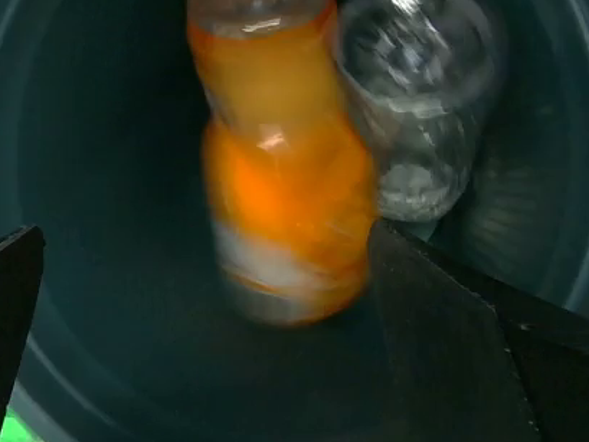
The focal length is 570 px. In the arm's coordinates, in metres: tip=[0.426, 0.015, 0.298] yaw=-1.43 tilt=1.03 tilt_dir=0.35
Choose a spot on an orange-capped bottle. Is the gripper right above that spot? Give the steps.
Orange-capped bottle: pixel (290, 169)
Going straight down, the gripper lands at: (276, 233)
Gap right in the picture ≈ 0.006 m
Gap up in the picture ≈ 0.024 m
Picture right, in the arm's axes = (cos(yaw), sin(yaw)) = (cos(-1.43), sin(-1.43)) = (0.140, -0.990)
Picture up, in the arm's axes = (-sin(yaw), cos(yaw)) = (0.990, 0.140)
Move = gap right × picture right + gap up × picture up = 0.006 × (0.140, -0.990) + 0.024 × (0.990, 0.140) = (0.025, -0.003) m
Target = tip + move = (0.426, 0.015) + (0.025, -0.003) = (0.451, 0.012) m
Length of the move = √(0.025² + (-0.003)²) = 0.025 m
Lined up (within 0.02 m)? 0.025 ≥ 0.02, so no
